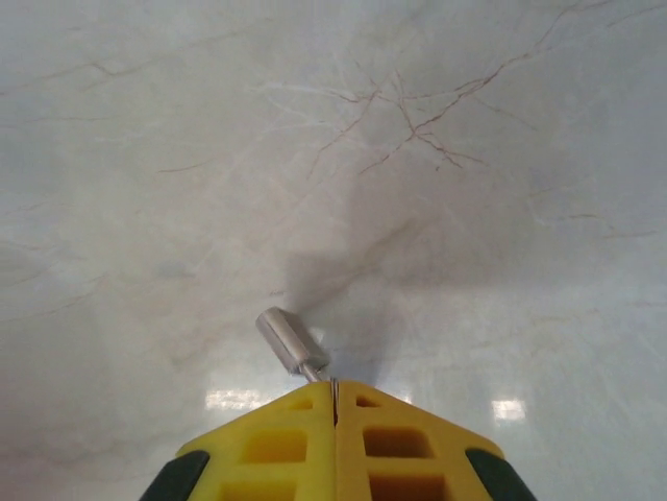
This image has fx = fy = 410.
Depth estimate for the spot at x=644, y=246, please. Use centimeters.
~9.4 centimeters

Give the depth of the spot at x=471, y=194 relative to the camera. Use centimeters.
~9.9 centimeters

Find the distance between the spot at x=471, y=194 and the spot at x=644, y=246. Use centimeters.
~4.1 centimeters

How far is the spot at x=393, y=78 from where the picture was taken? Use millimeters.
~95 millimeters

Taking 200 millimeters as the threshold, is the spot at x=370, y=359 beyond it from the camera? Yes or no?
no

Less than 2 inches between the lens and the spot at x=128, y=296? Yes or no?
no

